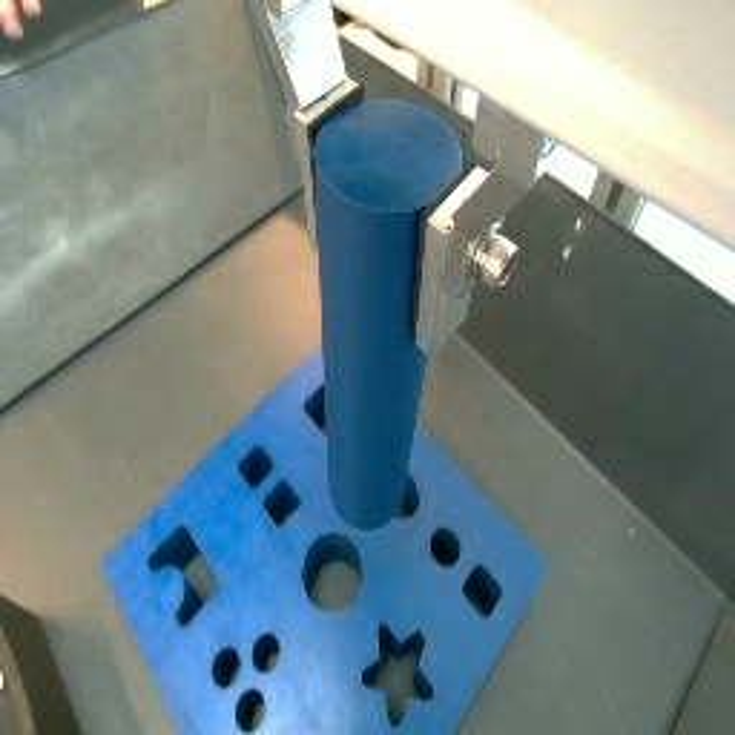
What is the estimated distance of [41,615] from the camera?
0.356 meters

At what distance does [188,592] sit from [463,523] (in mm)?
206

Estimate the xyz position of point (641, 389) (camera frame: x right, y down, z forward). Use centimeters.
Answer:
(22.6, 1.3, 35.6)

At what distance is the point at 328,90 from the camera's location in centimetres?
13.0

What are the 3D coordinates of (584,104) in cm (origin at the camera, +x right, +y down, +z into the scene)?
(3.6, -3.2, 7.1)

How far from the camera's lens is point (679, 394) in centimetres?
33.6

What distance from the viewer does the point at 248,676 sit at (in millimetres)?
291

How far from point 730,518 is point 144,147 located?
1.994 ft

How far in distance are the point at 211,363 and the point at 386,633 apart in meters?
0.273

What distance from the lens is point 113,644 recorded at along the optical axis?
34.6 centimetres

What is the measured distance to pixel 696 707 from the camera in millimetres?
315

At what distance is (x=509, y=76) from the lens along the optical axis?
0.255 feet

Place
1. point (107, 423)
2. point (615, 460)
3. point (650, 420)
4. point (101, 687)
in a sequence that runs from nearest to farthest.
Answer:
1. point (101, 687)
2. point (650, 420)
3. point (615, 460)
4. point (107, 423)

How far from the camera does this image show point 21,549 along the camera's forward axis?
0.380 meters

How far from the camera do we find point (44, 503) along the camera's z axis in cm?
39.9

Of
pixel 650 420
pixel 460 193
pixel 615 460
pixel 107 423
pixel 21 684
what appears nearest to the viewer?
pixel 460 193

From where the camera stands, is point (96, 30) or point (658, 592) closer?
point (658, 592)

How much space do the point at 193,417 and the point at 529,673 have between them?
33.7cm

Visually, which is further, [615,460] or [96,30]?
[96,30]

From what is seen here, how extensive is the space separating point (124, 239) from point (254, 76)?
0.218 m

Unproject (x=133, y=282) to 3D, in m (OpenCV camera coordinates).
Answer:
(-0.251, -0.070, 0.494)
